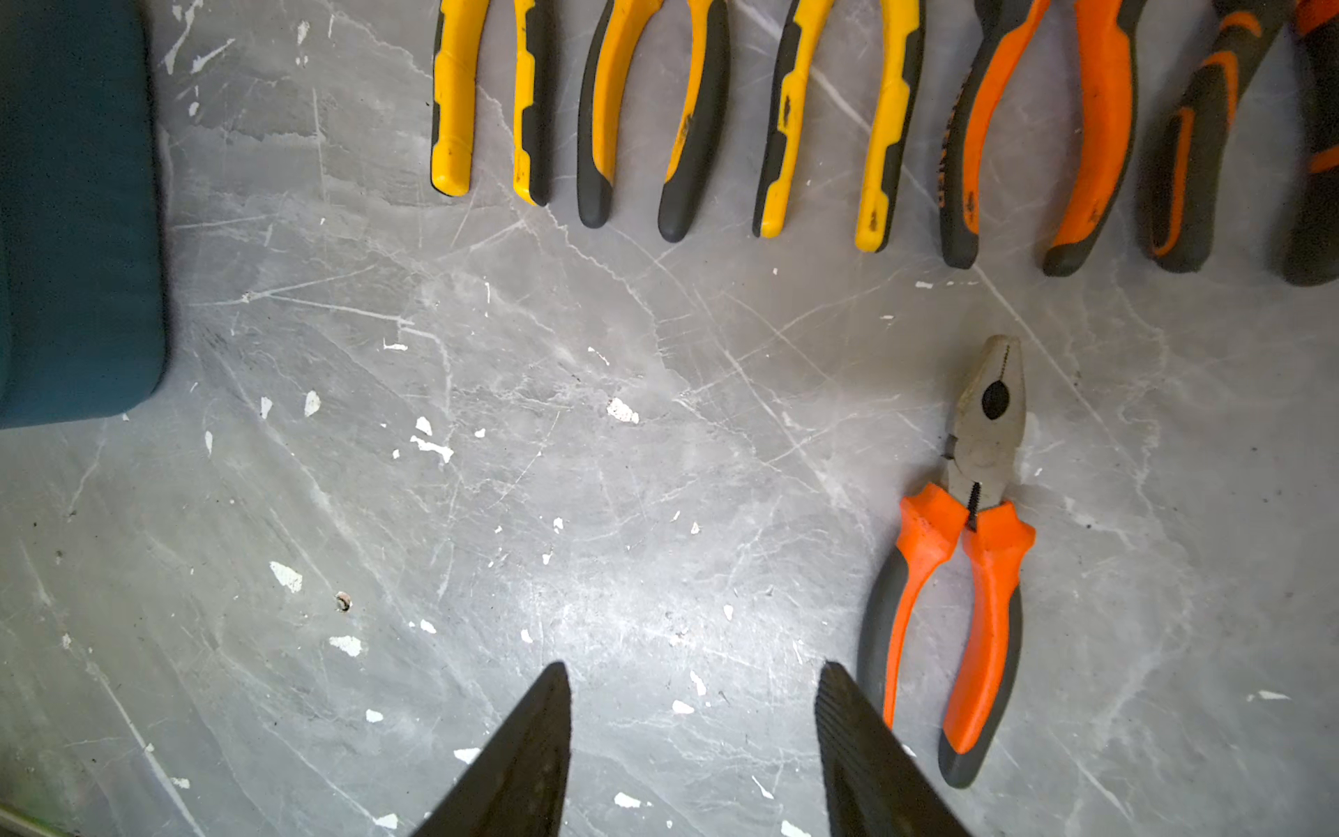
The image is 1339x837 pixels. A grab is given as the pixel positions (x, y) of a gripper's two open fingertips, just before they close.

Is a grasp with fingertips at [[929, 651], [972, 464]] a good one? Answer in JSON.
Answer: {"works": false, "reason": "finger_hits_object"}

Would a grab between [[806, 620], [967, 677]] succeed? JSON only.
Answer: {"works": false, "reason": "finger_hits_object"}

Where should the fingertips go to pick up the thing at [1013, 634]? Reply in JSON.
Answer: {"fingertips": [[856, 536], [1050, 585]]}

